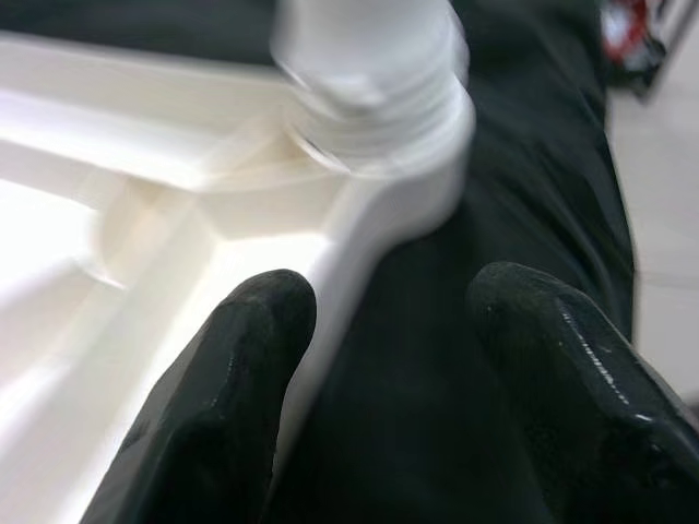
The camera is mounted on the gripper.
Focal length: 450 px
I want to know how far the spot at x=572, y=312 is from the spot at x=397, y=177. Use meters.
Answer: 0.097 meters
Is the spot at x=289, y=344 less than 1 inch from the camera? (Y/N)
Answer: N
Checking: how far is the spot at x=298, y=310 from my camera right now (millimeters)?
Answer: 88 millimeters
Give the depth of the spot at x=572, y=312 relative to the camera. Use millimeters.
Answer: 68 millimeters
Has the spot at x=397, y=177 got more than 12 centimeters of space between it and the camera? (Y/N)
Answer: Y
